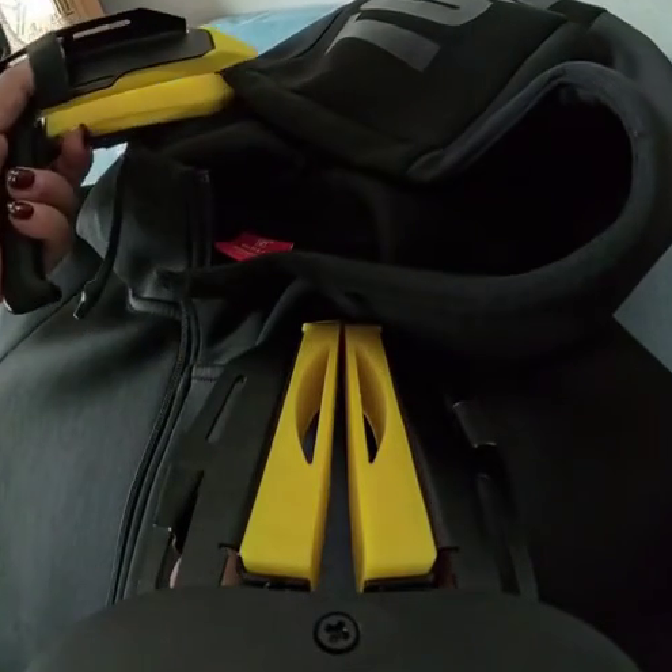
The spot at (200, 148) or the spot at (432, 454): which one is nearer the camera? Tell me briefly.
The spot at (432, 454), by the look of it.
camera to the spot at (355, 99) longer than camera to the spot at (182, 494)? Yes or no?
yes
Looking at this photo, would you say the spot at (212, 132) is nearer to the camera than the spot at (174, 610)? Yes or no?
no
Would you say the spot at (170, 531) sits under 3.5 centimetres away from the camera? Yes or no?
no
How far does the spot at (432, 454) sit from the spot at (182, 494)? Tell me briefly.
Somewhere around 5.2 centimetres.
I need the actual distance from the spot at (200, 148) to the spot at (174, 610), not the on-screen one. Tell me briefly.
Roughly 17.0 centimetres in a straight line.
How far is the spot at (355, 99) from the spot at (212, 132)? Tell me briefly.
~6.7 centimetres
